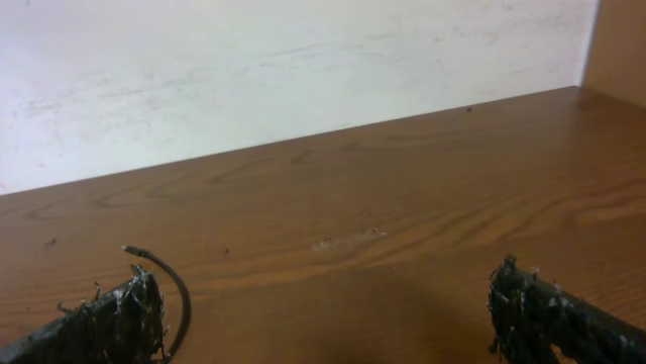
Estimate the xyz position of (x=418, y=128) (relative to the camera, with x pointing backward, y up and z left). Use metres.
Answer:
(-0.553, 0.087, -0.166)

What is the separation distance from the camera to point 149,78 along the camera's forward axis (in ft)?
1.75

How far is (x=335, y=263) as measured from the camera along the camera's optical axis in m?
0.33

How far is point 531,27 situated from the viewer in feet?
1.80

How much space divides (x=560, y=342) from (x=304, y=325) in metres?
0.24

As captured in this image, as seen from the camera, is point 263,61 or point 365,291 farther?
point 263,61

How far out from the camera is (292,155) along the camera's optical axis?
55.0 centimetres

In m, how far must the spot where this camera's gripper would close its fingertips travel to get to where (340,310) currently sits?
0.20

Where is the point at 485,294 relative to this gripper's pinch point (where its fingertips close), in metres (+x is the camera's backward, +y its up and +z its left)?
(-0.175, -0.060, -0.137)

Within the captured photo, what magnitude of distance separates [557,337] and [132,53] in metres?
0.61

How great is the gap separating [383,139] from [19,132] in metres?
0.62

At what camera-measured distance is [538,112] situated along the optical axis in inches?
20.87

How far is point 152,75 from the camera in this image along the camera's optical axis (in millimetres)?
532

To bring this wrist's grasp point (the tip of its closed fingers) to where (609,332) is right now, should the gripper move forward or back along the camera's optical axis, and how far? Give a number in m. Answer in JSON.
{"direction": "back", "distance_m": 0.039}

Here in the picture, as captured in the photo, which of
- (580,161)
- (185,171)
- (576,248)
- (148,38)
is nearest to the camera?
(576,248)

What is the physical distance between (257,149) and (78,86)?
0.31 m

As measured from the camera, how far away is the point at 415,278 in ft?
0.97

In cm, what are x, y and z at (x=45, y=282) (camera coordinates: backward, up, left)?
(-38.3, -12.0, 32.3)

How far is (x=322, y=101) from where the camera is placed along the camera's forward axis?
22.81 inches

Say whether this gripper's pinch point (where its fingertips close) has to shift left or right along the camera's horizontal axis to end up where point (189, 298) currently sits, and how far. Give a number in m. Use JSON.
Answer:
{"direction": "left", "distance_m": 0.129}

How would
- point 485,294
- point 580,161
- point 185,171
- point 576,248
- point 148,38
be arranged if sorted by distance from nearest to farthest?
point 485,294
point 576,248
point 580,161
point 148,38
point 185,171

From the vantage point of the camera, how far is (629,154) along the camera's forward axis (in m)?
0.40

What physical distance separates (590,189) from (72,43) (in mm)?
727

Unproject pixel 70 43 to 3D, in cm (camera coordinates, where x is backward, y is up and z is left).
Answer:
(-49.9, 21.0, 38.4)

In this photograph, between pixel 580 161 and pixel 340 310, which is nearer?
pixel 340 310

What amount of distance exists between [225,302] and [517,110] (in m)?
0.54
